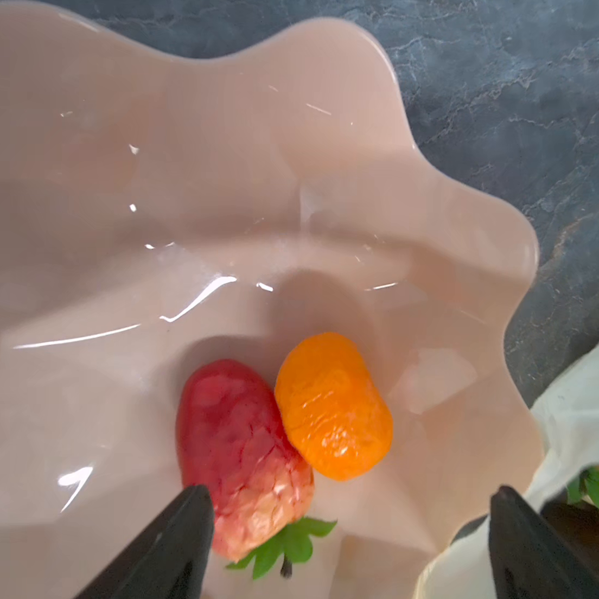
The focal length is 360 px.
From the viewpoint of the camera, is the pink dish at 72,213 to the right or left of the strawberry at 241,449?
Left.

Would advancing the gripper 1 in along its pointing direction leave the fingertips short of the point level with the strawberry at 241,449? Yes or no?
Yes.

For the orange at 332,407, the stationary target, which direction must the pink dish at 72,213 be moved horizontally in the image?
Right.

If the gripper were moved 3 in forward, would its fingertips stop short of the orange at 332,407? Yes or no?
No.

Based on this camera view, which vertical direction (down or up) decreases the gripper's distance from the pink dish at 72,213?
Up.

